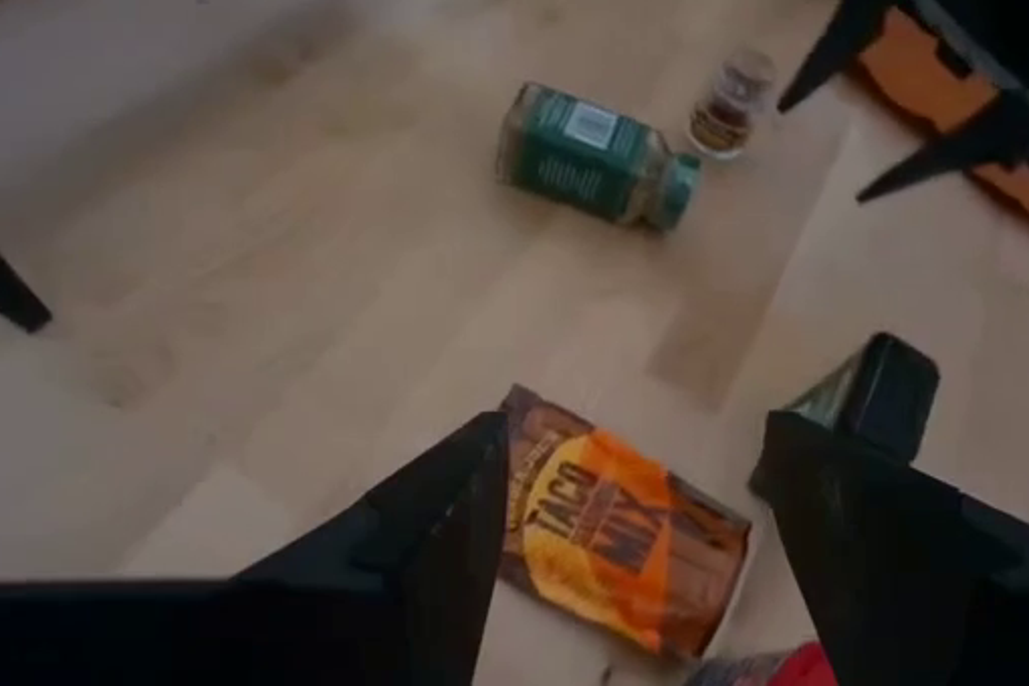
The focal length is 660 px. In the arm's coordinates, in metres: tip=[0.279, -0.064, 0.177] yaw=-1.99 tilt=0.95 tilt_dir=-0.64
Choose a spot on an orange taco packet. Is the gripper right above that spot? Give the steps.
Orange taco packet: at (626, 547)
Where the gripper would land: (473, 616)
Offset right in the picture ≈ 0.056 m
Offset up in the picture ≈ 0.025 m
Picture right, in the arm's axes = (cos(yaw), sin(yaw)) = (cos(-1.99), sin(-1.99)) = (-0.407, -0.913)
Picture up, in the arm's axes = (-sin(yaw), cos(yaw)) = (0.913, -0.407)
Move = offset right · picture right + offset up · picture up = 0.056 · (-0.407, -0.913) + 0.025 · (0.913, -0.407) = (0.000, -0.061) m
Goal = tip + move = (0.279, -0.064) + (0.000, -0.061) = (0.279, -0.125) m
Distance to move = √(0.000² + (-0.061)²) = 0.061 m
Lined up (within 0.02 m)? 0.061 ≥ 0.02, so no
